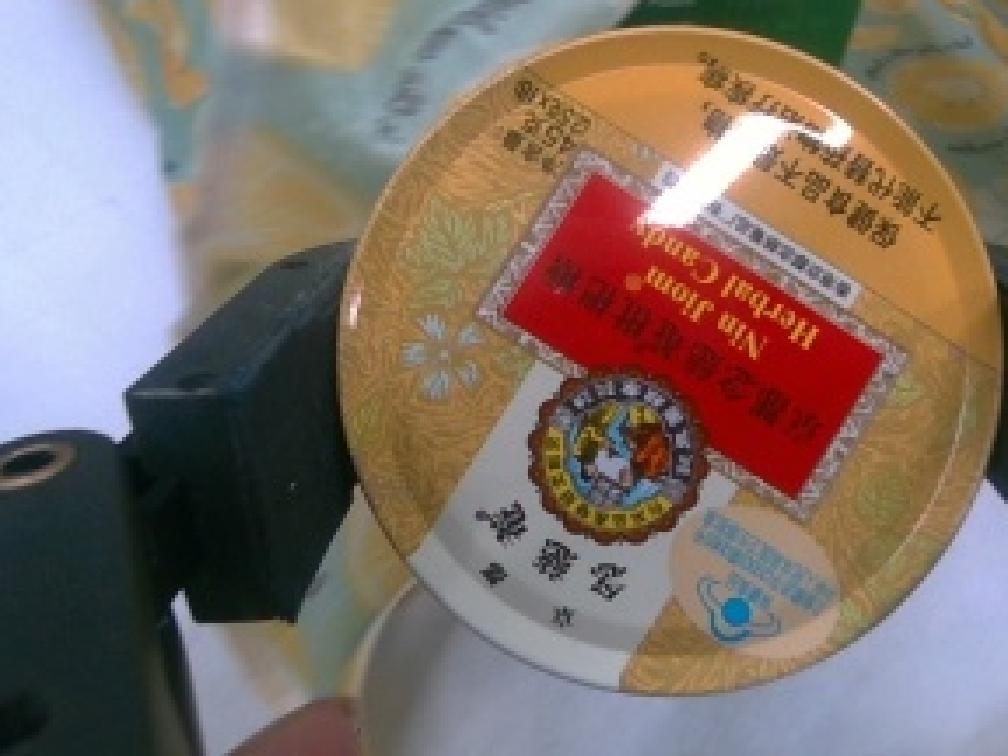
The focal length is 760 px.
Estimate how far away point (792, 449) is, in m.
0.072
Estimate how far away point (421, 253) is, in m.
0.072
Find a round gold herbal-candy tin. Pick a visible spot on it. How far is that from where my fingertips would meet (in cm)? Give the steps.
Where the fingertips would meet: pixel (653, 303), depth ~ 10.8 cm
Round gold herbal-candy tin: pixel (670, 365), depth ~ 7.2 cm
Forward = object depth - fingertip depth = 7.2 - 10.8 = -3.6 cm
Right of the fingertips ~ 0.0 cm
Down from the fingertips ~ 0.7 cm
Distance = sqrt(forward**2 + right**2 + down**2) = sqrt((-3.6)**2 + 0.0**2 + 0.7**2) = 3.7 cm
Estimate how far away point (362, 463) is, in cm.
7.3
